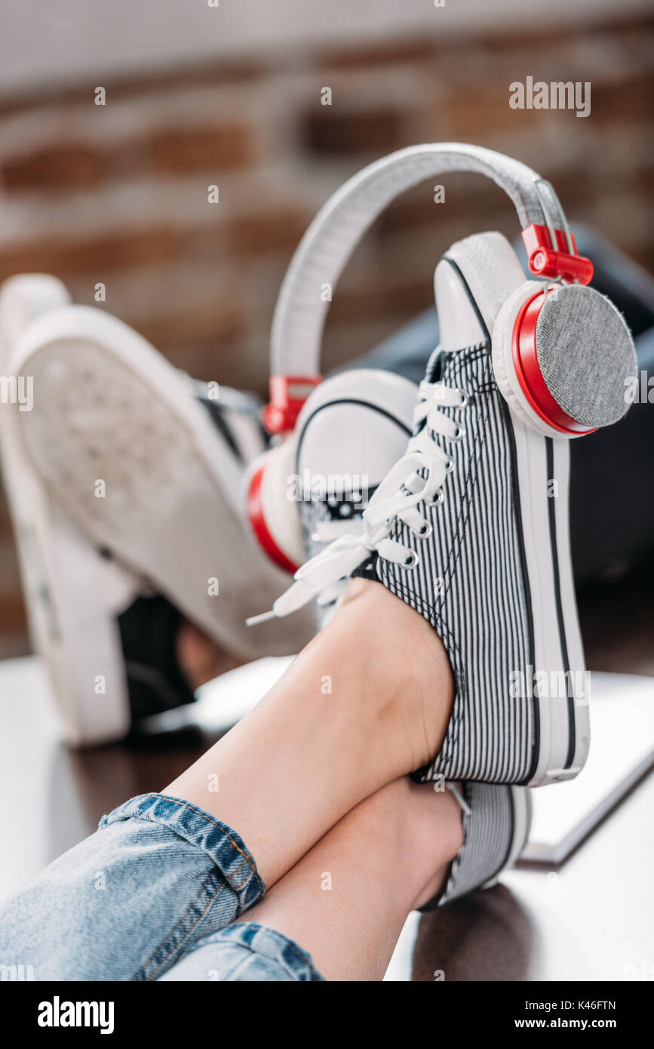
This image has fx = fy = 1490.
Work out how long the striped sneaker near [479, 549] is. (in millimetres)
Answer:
264 millimetres
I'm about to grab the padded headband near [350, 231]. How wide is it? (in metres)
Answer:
0.122 metres
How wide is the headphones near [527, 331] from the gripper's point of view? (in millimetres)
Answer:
165 millimetres
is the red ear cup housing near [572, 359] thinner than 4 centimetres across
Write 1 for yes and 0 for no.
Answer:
0
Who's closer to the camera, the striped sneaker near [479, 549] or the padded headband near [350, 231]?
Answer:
the striped sneaker
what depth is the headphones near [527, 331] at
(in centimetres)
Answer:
70.5 centimetres
